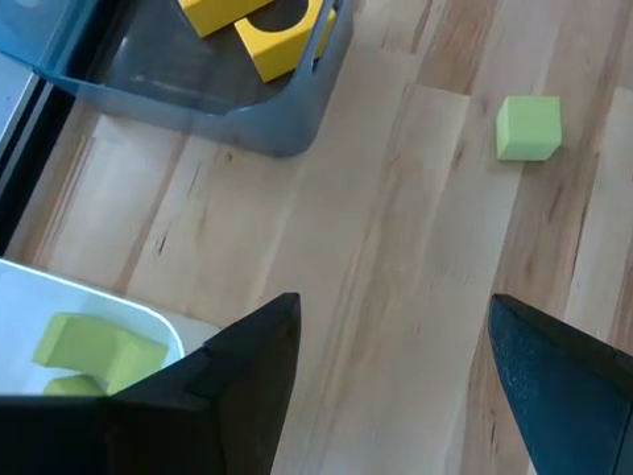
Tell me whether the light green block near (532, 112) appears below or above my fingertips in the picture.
The light green block near (532, 112) appears above the fingertips in the picture.
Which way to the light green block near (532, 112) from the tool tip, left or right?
For the light green block near (532, 112), it's right.
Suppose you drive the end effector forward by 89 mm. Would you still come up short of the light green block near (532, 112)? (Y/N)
Y
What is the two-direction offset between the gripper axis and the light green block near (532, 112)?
Move the gripper 88 mm right and 41 mm up.
